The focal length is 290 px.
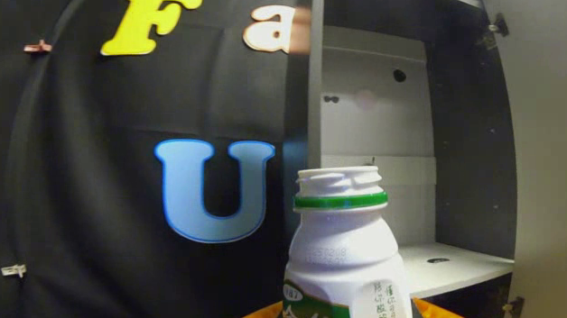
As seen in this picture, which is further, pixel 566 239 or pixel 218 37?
pixel 218 37

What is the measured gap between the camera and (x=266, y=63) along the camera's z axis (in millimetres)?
865

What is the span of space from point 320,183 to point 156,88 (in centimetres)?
81.6

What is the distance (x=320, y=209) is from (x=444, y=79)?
26.73 inches

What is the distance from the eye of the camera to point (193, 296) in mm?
714

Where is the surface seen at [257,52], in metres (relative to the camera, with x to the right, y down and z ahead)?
(-0.095, -0.381, 0.864)

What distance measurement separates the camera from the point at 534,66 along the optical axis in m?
0.321

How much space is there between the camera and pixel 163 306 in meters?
0.690

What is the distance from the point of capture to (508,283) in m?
0.359

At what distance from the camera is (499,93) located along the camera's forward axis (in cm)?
41.7

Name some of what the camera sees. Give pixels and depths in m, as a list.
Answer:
- upright bottle [346, 307]: 0.089 m

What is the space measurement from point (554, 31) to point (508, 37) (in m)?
0.109

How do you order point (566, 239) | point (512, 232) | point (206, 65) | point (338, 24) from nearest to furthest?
point (566, 239)
point (512, 232)
point (338, 24)
point (206, 65)

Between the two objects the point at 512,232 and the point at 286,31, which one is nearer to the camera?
the point at 512,232

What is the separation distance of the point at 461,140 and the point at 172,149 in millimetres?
730

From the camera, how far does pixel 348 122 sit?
2.142 ft

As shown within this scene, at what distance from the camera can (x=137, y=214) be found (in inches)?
28.32

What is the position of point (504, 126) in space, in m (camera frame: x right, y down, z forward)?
(0.396, -0.072, 0.410)
